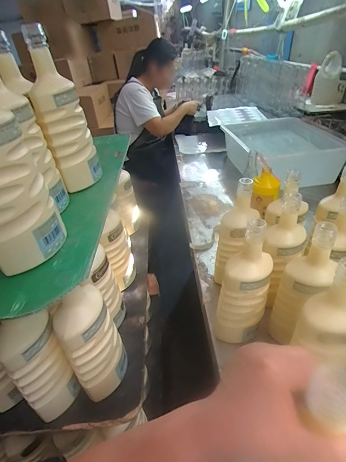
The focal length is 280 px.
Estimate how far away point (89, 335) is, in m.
0.396
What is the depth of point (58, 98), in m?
0.439
